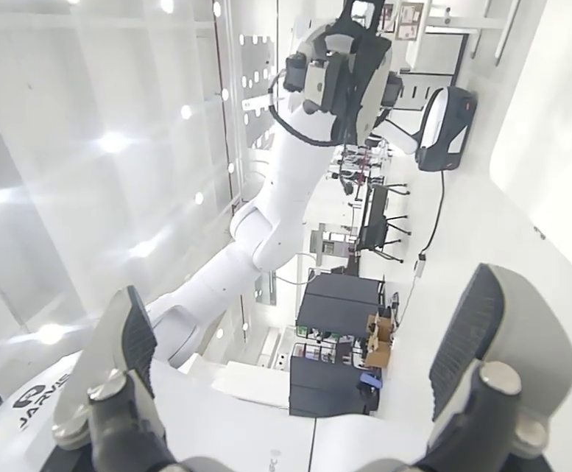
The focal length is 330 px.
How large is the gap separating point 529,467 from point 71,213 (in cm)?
524.2

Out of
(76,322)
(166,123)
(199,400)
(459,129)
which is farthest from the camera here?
(166,123)

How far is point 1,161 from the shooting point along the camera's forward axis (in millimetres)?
3928

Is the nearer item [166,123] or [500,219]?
[500,219]

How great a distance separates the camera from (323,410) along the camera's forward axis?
512.9 cm

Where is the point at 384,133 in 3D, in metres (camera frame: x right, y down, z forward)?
(0.929, -0.935, 3.107)

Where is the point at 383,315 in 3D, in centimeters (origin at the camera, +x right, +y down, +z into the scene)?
(145.4, 119.6, 470.4)

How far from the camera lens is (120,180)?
5.099 metres

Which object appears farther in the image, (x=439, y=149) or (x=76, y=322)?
(x=76, y=322)

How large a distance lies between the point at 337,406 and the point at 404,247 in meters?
2.766

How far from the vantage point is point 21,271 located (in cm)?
417.9

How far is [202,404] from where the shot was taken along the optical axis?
407 millimetres

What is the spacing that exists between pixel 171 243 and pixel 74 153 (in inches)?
86.98

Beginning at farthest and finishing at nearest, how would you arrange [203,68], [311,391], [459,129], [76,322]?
[203,68], [311,391], [76,322], [459,129]

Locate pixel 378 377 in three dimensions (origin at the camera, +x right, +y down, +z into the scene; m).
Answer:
(1.444, 2.207, 4.840)

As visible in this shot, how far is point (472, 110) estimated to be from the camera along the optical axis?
2.656 m

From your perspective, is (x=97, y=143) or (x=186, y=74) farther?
(x=186, y=74)

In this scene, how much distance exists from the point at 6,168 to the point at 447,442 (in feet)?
16.863

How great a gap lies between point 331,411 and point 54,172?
5.200m

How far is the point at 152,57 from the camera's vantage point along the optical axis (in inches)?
216.65

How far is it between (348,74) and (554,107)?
1.335ft

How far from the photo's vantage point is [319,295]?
503.1cm

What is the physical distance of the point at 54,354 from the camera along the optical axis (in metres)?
4.422
